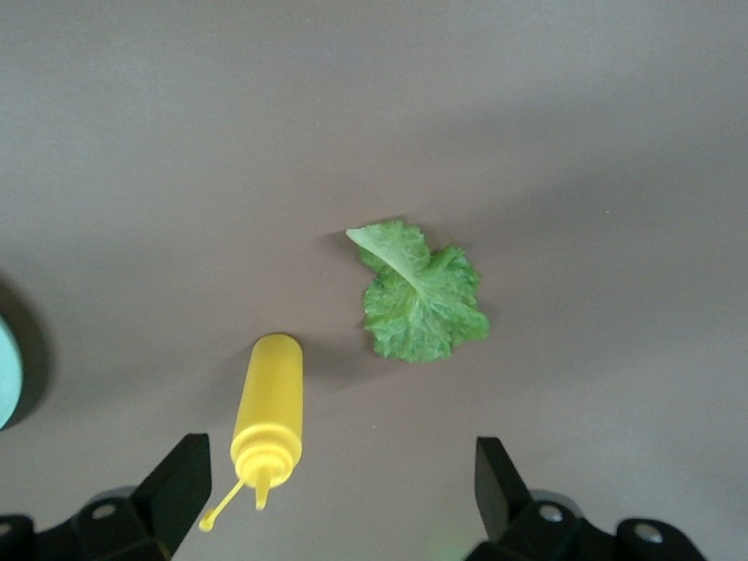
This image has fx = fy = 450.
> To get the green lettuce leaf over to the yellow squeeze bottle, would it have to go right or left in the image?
left
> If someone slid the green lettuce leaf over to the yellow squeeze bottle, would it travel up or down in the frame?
down
